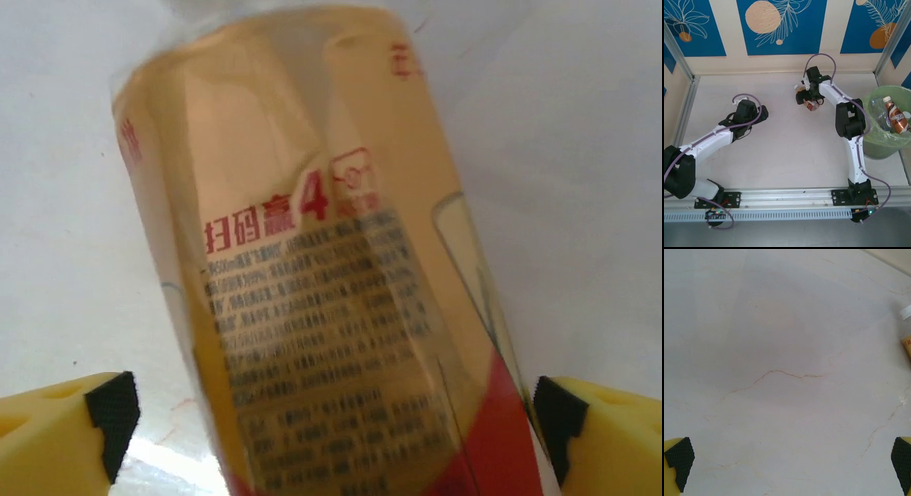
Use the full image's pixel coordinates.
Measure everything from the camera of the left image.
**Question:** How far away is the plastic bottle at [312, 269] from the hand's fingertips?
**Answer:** 1.8 in

